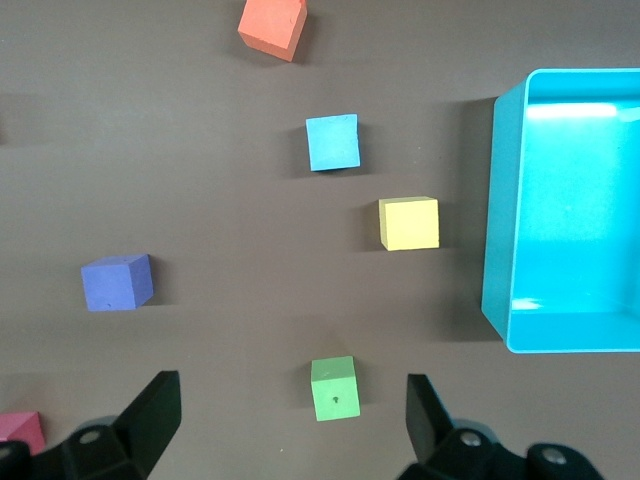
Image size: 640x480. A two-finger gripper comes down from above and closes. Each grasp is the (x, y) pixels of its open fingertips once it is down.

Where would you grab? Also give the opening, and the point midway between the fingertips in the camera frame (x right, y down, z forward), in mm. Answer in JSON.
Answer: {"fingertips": [[301, 147], [364, 141]], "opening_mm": 79, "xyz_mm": [13, -122, 487]}

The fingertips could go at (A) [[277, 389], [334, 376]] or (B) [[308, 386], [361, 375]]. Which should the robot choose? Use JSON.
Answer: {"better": "B", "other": "finger_hits_object"}

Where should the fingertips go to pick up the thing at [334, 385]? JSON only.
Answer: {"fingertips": [[307, 390], [363, 382]]}

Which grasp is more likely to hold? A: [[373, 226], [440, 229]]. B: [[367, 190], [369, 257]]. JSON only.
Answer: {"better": "A", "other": "misses"}

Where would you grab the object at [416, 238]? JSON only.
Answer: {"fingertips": [[374, 225], [439, 219]]}

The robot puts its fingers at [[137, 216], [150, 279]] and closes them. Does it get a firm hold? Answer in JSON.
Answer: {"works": false, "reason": "slips"}

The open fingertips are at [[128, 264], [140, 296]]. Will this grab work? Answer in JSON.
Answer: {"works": false, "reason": "too_narrow"}

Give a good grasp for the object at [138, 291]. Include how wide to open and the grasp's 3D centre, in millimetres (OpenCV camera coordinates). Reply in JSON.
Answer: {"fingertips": [[106, 250], [124, 312]], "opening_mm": 88, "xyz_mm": [-279, 54, 518]}

